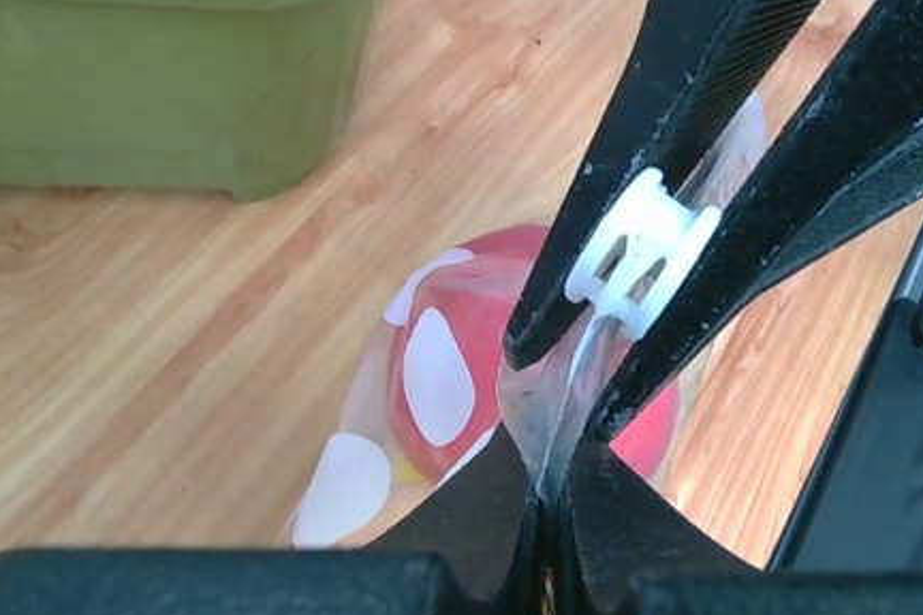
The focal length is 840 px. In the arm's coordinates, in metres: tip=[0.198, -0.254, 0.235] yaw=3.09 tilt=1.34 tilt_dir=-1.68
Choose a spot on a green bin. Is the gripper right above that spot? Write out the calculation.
Green bin: pixel (16, 67)
Where the gripper would land: (548, 406)
Offset right in the picture ≈ -0.151 m
Offset up in the picture ≈ 0.132 m
Picture right, in the arm's axes = (cos(yaw), sin(yaw)) = (cos(3.09), sin(3.09)) = (-0.999, 0.052)
Picture up, in the arm's axes = (-sin(yaw), cos(yaw)) = (-0.052, -0.999)
Move = offset right × picture right + offset up × picture up = -0.151 × (-0.999, 0.052) + 0.132 × (-0.052, -0.999) = (0.144, -0.140) m
Goal = tip + move = (0.198, -0.254) + (0.144, -0.140) = (0.342, -0.394) m
Distance to move = √(0.144² + (-0.140)²) = 0.201 m
Lined up (within 0.02 m)? 0.201 ≥ 0.02, so no
